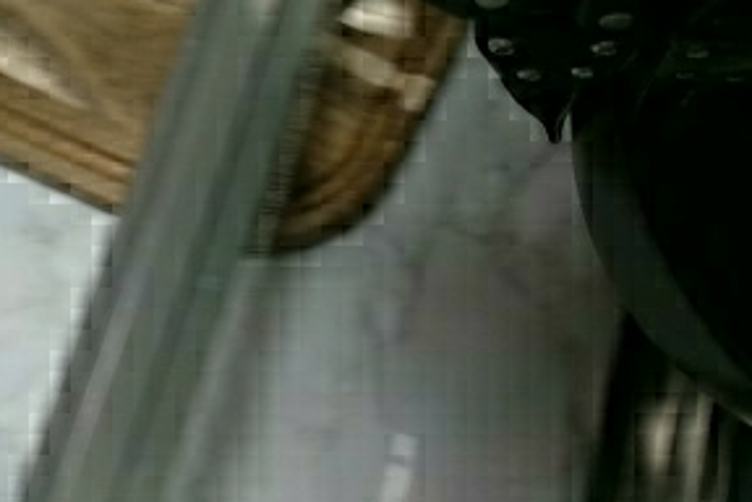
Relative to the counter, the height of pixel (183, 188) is 7.9 cm.
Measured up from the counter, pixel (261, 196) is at 7.0 cm.
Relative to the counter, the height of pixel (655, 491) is 4.1 cm.
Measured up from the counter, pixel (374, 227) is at 0.0 cm.
